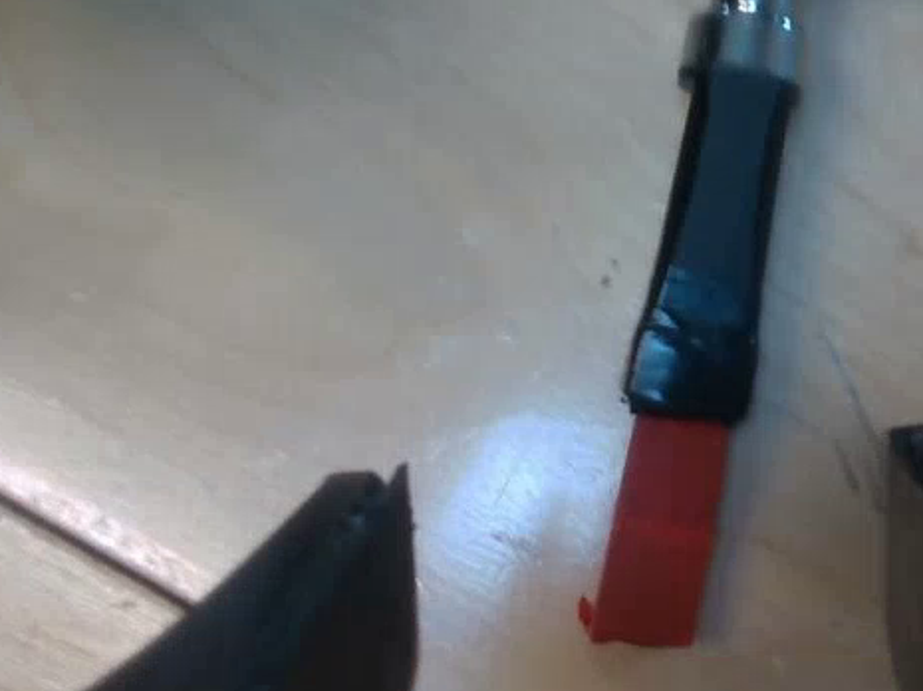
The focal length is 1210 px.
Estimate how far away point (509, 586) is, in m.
0.26
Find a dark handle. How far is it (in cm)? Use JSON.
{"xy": [691, 372], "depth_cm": 24.4}
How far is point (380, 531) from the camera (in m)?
0.11
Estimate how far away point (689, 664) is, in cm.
26.1
